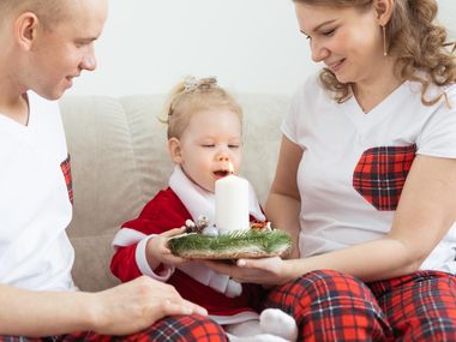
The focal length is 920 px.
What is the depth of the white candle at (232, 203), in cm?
182.1
